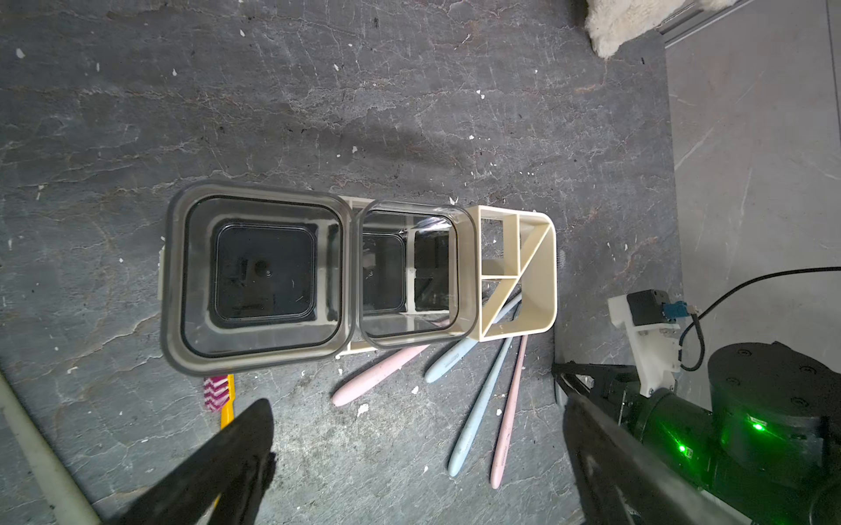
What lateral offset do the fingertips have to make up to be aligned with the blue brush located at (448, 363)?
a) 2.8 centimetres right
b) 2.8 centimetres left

a

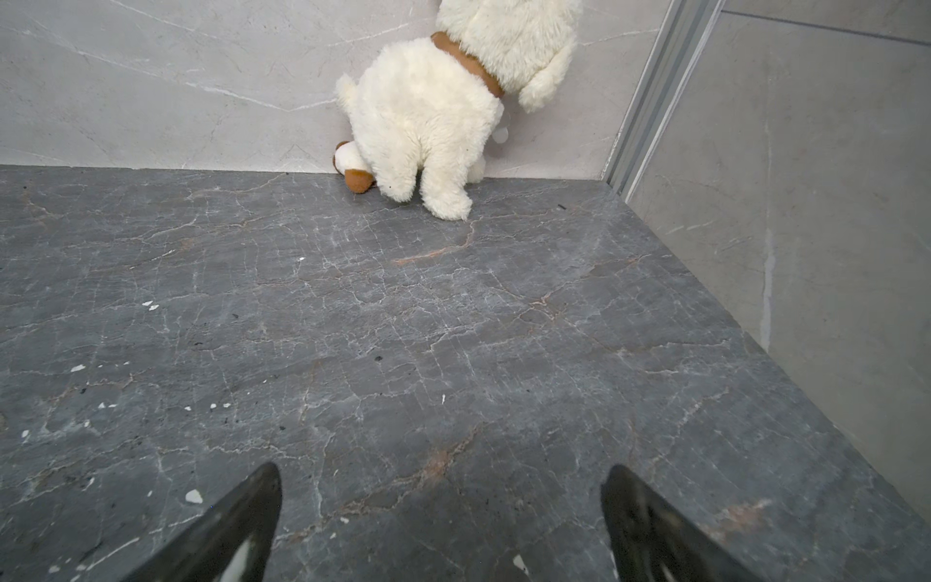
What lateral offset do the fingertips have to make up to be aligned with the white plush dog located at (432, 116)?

1.7 centimetres left

